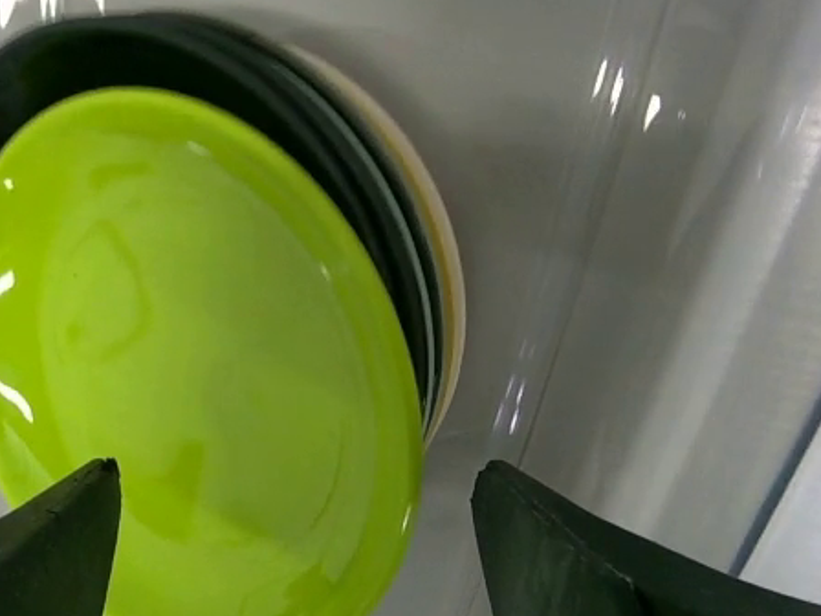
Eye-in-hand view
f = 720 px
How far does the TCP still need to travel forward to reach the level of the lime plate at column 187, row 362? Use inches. Still 1.6 in.
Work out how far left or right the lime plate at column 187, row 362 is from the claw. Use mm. It comes to 28 mm to the left.
